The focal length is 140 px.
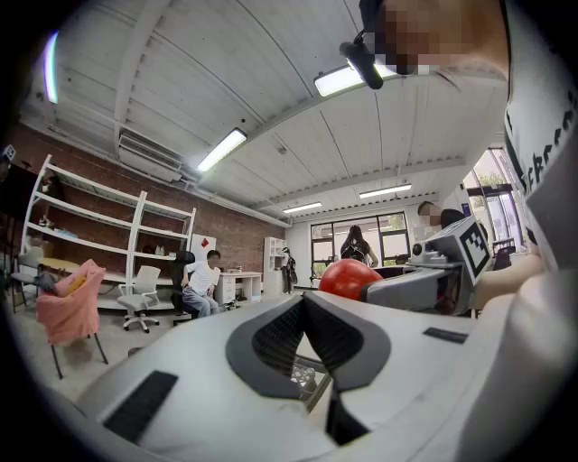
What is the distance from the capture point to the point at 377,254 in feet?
11.963

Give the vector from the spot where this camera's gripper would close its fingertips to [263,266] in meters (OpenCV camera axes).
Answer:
(-0.993, 1.172, 3.928)

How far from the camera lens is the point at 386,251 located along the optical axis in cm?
354.8

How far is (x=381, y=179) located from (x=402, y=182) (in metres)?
0.900

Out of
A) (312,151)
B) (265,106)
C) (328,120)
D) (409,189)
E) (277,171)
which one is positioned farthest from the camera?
(409,189)

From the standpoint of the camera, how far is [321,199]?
3702mm

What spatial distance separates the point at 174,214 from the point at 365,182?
3.662 meters

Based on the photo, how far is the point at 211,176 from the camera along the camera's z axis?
246.0cm

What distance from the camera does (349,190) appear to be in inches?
124.98

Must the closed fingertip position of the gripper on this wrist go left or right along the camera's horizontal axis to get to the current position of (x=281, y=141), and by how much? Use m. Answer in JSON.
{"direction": "left", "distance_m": 0.208}

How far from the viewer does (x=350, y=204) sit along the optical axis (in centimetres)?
396.9

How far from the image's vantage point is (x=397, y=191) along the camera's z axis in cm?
303.6

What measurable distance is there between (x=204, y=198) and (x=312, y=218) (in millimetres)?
3343

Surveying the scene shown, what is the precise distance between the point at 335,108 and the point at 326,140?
0.506 m

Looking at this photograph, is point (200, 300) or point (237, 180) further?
point (237, 180)

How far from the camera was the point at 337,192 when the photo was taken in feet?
10.766

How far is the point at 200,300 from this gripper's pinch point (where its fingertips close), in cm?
193.3

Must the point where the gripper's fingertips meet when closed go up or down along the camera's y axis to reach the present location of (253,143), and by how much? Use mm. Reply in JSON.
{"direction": "up", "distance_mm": 1151}

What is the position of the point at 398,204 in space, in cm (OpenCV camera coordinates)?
(301.9, -66.6, 336.8)

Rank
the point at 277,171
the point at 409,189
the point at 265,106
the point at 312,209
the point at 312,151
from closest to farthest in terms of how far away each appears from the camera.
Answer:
the point at 265,106
the point at 312,151
the point at 277,171
the point at 409,189
the point at 312,209

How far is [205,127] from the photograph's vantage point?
1362 millimetres

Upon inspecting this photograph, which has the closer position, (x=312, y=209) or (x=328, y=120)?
(x=328, y=120)

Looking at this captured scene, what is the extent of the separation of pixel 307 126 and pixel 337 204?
2.789 meters

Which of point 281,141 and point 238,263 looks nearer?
point 281,141

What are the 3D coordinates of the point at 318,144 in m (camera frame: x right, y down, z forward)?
(0.346, -1.233, 1.828)

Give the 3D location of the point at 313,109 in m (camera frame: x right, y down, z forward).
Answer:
(0.192, -1.215, 1.130)

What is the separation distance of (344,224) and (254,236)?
290.5cm
